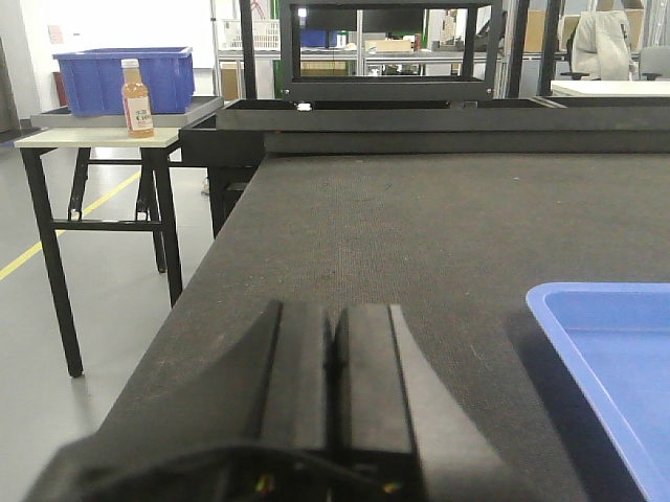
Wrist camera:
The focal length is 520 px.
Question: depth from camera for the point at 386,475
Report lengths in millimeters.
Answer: 72 millimeters

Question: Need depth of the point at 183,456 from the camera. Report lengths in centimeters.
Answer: 6.2 centimeters

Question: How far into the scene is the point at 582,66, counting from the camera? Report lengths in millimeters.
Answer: 2953 millimeters

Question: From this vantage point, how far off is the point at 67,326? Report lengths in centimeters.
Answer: 150.0 centimeters

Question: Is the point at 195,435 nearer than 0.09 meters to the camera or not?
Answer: yep

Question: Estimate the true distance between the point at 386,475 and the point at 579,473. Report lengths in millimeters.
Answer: 252 millimeters

